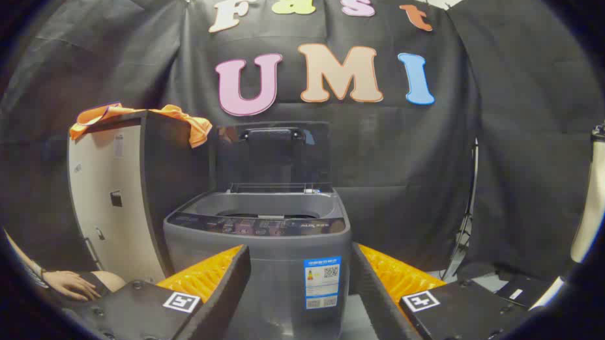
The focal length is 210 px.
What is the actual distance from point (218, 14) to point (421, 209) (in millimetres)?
1482

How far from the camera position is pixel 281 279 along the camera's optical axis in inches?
13.49

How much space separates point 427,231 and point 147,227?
1.024 meters

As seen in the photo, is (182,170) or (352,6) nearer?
(182,170)

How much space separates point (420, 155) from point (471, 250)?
0.720 m

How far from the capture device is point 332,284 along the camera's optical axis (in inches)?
13.83

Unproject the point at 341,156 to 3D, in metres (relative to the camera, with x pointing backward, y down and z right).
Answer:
(-0.788, -0.057, 0.147)

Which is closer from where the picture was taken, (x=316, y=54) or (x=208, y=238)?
(x=208, y=238)

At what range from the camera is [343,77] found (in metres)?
0.737

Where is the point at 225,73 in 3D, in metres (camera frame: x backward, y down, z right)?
(-0.787, -0.469, -0.331)

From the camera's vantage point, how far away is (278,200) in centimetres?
52.5

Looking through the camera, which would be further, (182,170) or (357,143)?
(357,143)

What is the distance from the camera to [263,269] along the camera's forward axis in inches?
13.32

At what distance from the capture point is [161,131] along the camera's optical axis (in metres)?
0.358

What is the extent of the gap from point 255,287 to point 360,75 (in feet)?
2.779

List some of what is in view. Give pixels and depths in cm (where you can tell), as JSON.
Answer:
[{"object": "grey washing machine", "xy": [259, 260], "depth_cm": 33.6}, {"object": "tall pale cabinet", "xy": [112, 208]}, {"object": "black cloth wall", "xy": [405, 182], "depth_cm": 79.4}, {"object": "orange clothes", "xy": [198, 131], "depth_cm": 49.0}]

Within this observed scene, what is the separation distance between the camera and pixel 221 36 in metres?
0.770

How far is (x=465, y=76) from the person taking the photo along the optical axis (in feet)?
2.504
